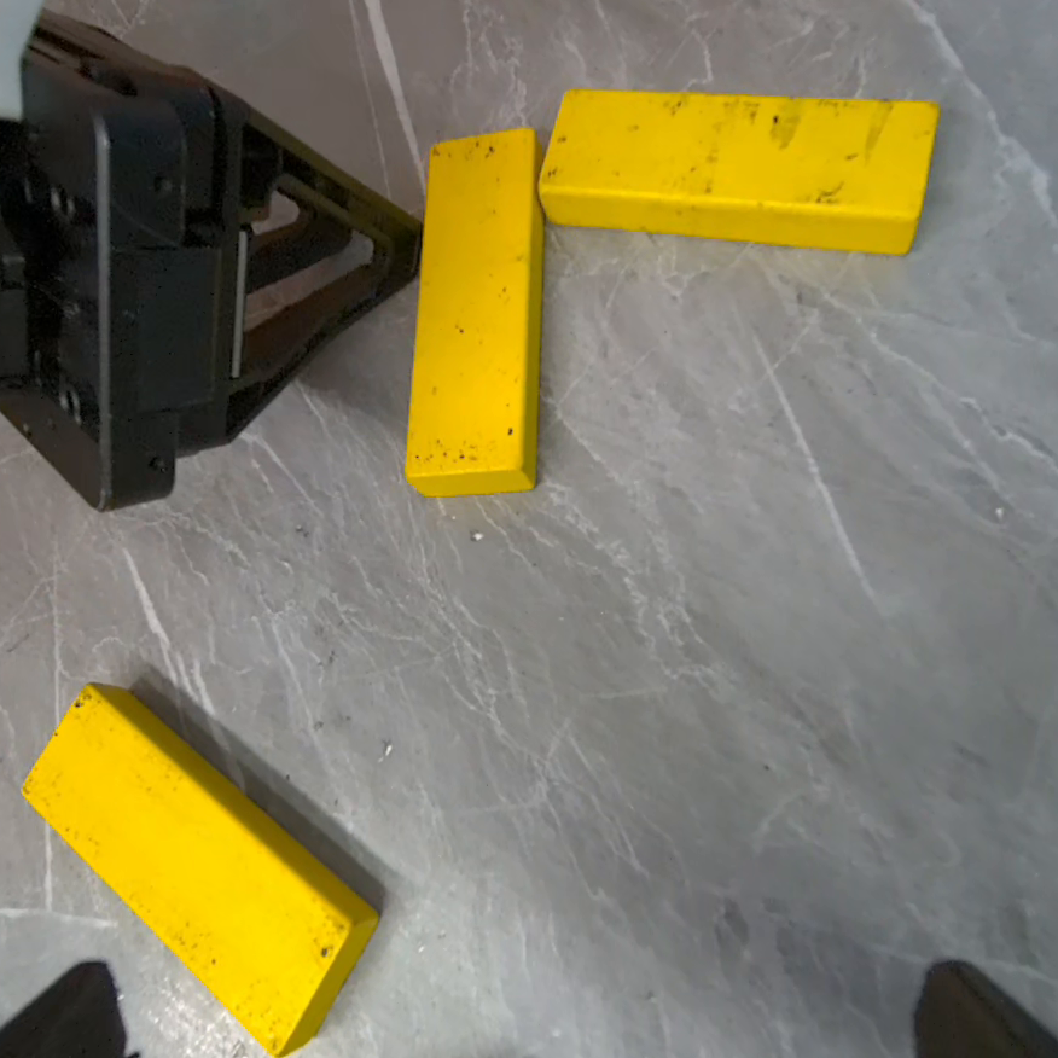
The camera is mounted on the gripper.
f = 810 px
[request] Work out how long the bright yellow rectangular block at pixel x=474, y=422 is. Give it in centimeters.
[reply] 9.2 cm
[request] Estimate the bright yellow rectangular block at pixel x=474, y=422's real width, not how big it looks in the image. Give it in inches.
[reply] 1.2 in
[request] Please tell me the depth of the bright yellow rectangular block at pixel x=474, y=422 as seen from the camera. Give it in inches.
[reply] 7.6 in
